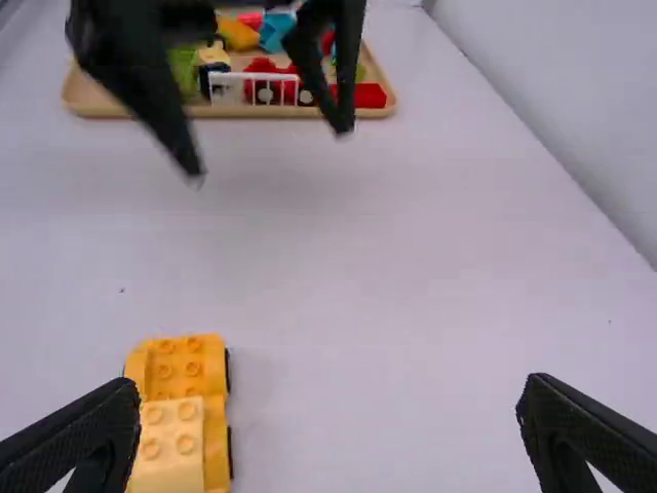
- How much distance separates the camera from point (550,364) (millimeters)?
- 298 mm
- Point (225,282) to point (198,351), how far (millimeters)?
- 73 mm
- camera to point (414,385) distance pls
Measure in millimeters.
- 273 mm
